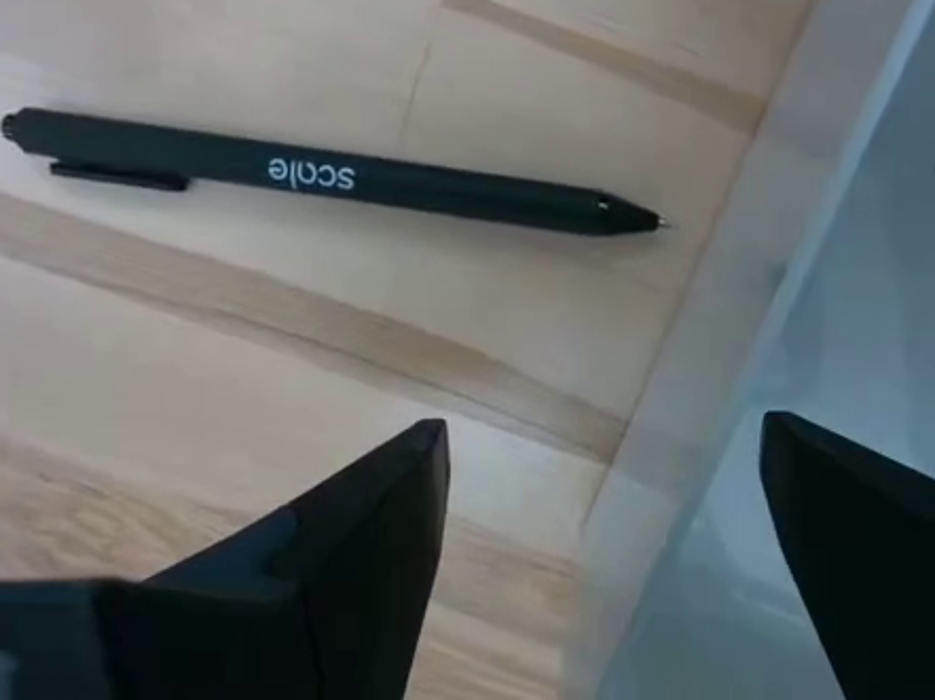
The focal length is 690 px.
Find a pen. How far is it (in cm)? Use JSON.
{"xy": [104, 151], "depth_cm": 15.2}
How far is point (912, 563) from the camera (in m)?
0.070
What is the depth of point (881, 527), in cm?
7.5
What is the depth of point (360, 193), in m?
0.150
